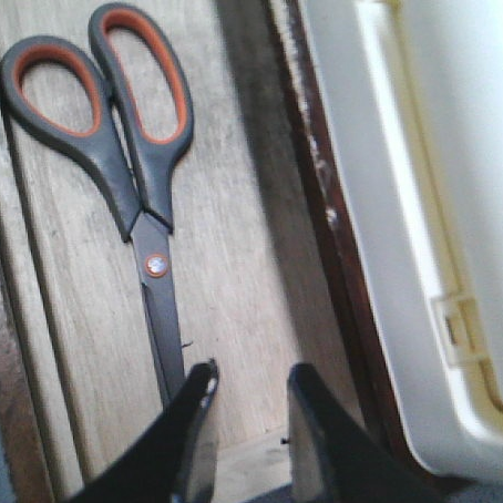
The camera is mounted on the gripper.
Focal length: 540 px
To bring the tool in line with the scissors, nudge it left.
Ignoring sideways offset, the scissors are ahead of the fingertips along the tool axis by 14 centimeters.
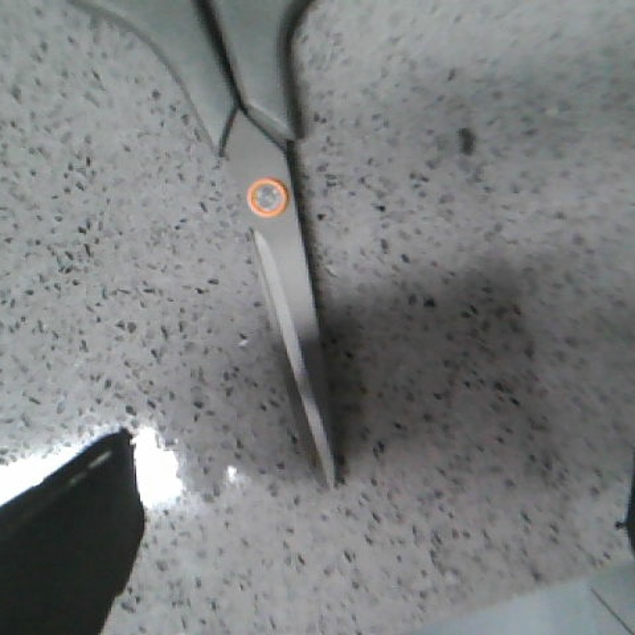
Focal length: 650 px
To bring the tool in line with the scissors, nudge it left.
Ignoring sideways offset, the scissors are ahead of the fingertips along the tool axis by 9 centimeters.
